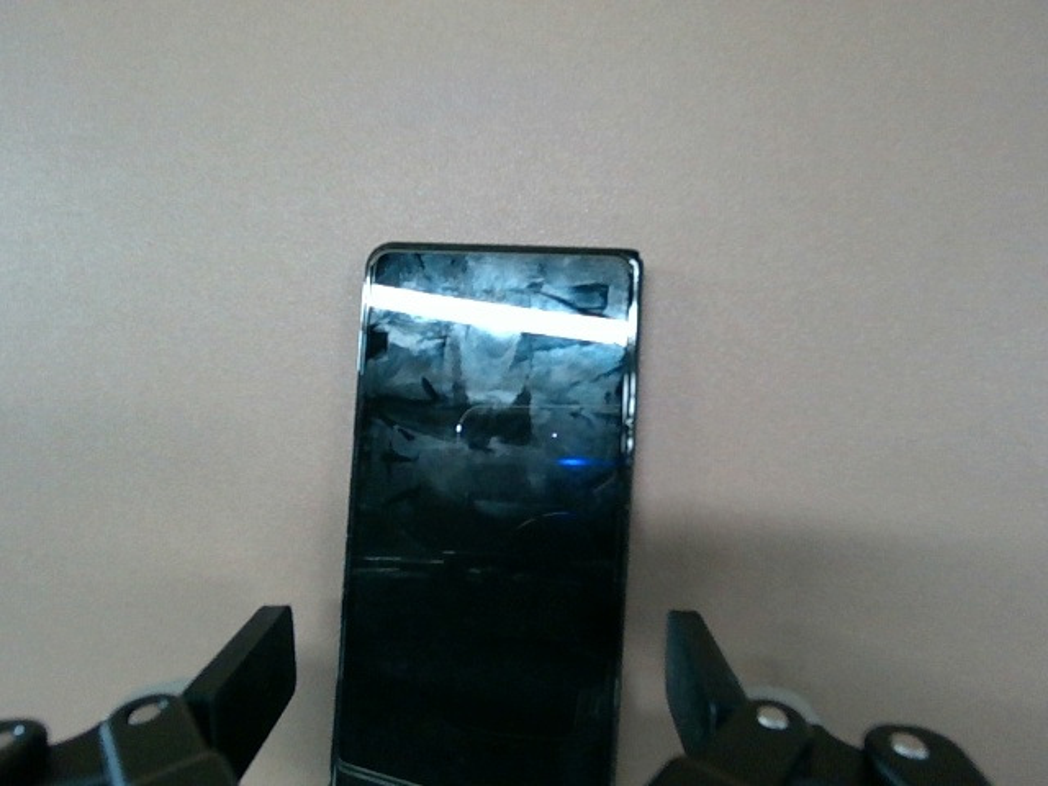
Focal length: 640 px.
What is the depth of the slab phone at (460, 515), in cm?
16.5
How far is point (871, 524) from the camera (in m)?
0.16
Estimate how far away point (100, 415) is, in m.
0.18
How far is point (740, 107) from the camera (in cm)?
16.8
